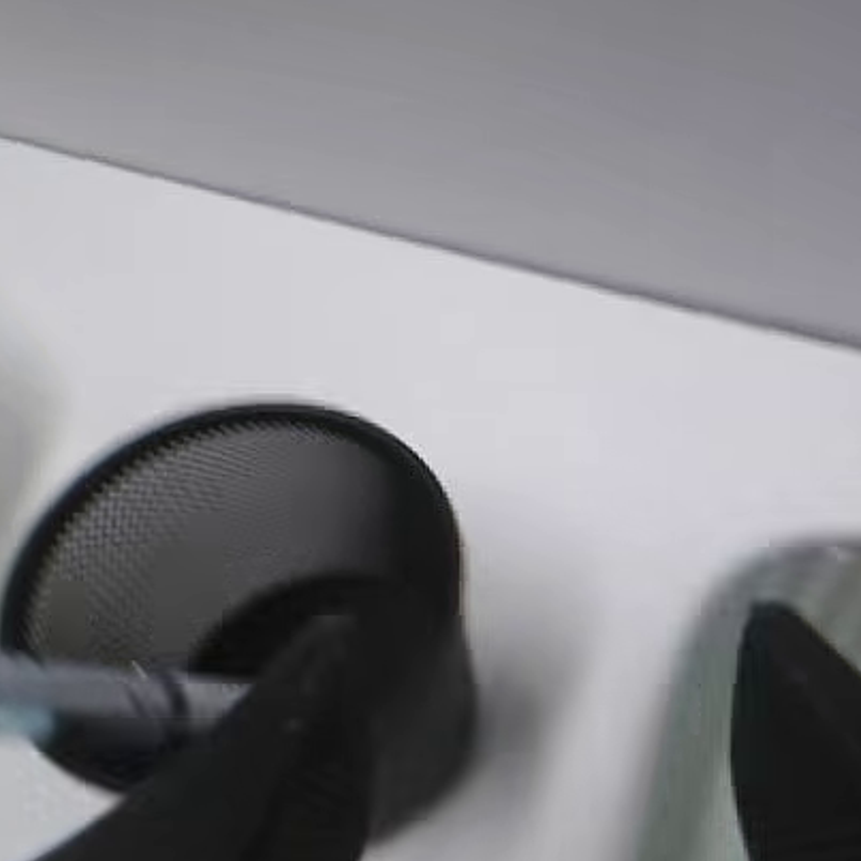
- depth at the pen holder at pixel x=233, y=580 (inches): 10.2
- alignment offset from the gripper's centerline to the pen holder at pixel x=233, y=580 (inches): 3.1 to the left / 2.3 down
